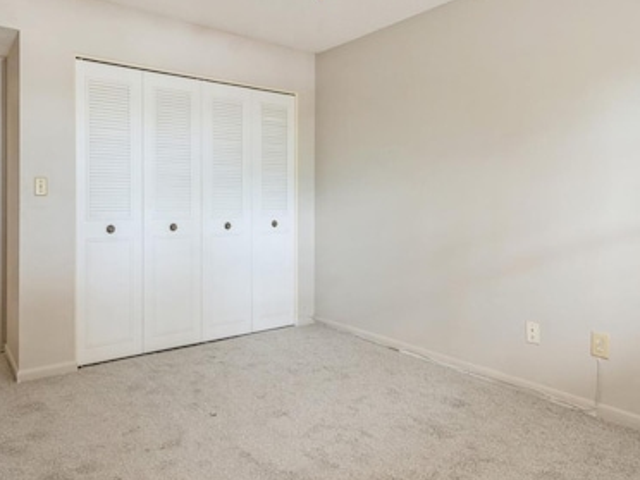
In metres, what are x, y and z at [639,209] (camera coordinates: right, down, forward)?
(1.50, -0.16, 2.42)

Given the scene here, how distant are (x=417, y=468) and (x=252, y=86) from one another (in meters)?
2.82

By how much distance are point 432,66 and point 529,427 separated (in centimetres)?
217

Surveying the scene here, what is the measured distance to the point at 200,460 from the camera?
2069 millimetres

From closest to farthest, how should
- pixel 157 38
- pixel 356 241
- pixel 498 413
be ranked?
pixel 498 413 < pixel 157 38 < pixel 356 241

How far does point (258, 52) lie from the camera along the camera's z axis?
3699 millimetres

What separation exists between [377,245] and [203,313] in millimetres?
1391

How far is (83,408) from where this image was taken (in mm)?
2490

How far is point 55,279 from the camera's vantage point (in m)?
2.87

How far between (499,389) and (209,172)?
2348 millimetres

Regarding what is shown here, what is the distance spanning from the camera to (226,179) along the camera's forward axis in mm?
3618

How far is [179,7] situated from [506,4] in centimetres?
204

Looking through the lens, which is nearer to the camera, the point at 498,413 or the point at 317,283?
the point at 498,413

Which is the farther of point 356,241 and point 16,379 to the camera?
point 356,241

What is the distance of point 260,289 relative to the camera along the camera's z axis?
3920mm

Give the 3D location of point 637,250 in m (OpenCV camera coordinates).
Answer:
(1.50, 0.03, 2.45)

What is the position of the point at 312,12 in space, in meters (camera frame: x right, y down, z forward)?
(-0.06, -1.55, 3.14)

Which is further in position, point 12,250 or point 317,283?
point 317,283

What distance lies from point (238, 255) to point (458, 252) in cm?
163

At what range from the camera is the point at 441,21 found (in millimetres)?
3104

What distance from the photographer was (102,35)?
2.90 meters

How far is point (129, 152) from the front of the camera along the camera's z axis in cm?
311

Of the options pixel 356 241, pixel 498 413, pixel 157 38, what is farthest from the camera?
pixel 356 241
